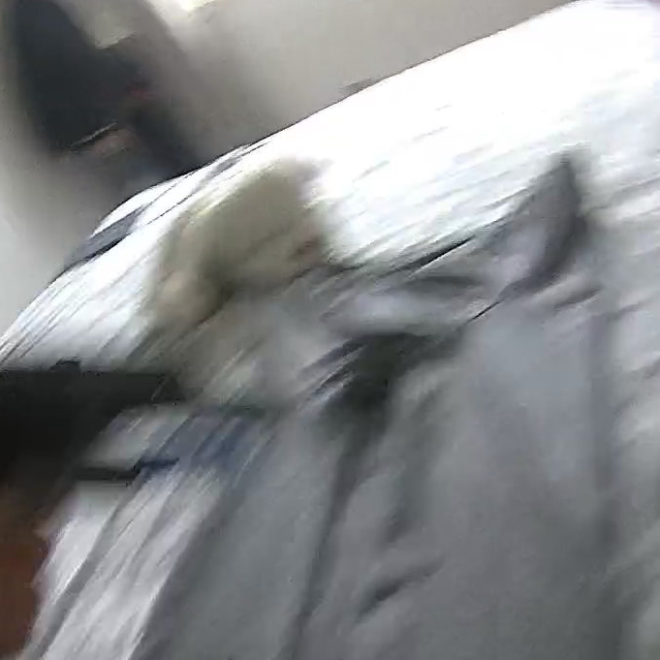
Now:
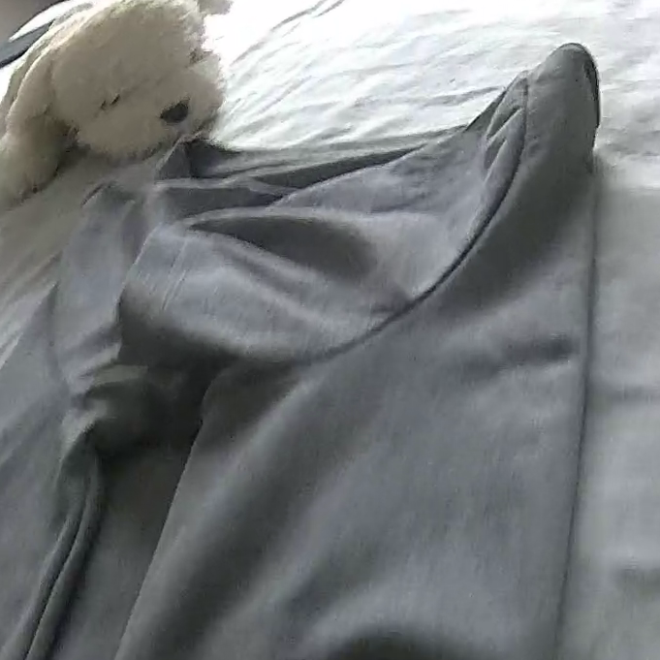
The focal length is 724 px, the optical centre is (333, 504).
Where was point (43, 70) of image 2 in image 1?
[202, 226]
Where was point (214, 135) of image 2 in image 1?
[337, 261]
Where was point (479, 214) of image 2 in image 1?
[531, 254]
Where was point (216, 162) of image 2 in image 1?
[350, 272]
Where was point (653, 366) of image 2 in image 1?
[641, 299]
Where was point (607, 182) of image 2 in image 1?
[602, 225]
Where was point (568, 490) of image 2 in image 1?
[607, 354]
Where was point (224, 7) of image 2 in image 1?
[326, 165]
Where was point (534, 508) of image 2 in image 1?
[592, 365]
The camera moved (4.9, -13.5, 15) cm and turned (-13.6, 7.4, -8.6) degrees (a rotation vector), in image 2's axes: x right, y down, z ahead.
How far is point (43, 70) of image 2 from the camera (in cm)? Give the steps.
Match in image 1: (202, 226)
Lens distortion: too large to triangulate
Depth by eye ~ 41.4 cm
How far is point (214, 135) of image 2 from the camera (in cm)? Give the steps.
Match in image 1: (337, 261)
Lens distortion: too large to triangulate
Depth by eye ~ 44.1 cm
